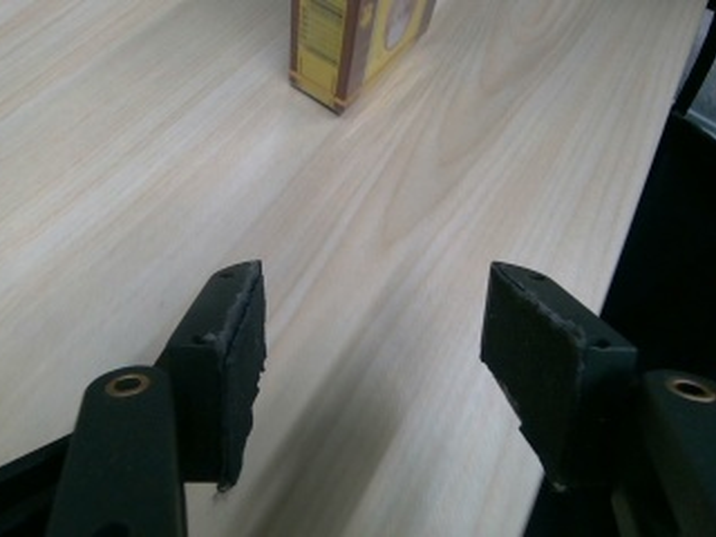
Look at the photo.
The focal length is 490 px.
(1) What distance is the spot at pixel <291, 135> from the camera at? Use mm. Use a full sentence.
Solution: The depth of the spot at pixel <291, 135> is 163 millimeters.
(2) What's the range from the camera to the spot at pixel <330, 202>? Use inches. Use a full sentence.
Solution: In this image, the depth of the spot at pixel <330, 202> is roughly 6.1 inches.
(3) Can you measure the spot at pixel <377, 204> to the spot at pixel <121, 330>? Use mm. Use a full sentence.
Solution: The spot at pixel <121, 330> lies at a distance from the spot at pixel <377, 204> of about 85 millimeters.
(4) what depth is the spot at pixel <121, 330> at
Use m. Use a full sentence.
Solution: Seen from the camera, the spot at pixel <121, 330> lies at a depth of 0.125 meters.
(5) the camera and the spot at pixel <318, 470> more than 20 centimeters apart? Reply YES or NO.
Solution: NO
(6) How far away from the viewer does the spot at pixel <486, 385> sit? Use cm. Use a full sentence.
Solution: The spot at pixel <486, 385> sits 14.0 centimeters from the camera.
